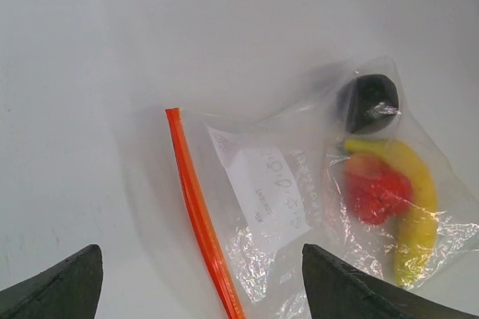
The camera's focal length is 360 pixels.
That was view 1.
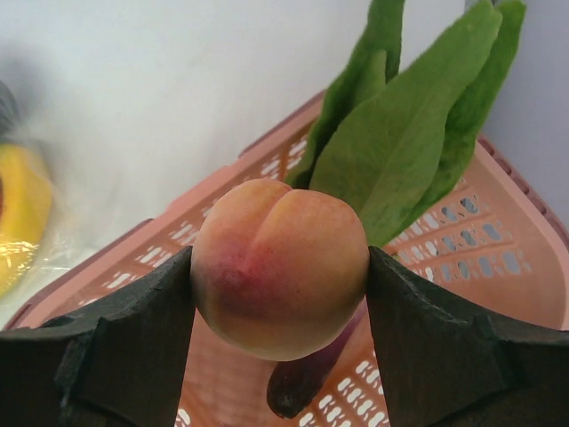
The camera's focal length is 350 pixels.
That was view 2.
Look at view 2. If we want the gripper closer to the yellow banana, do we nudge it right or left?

Left.

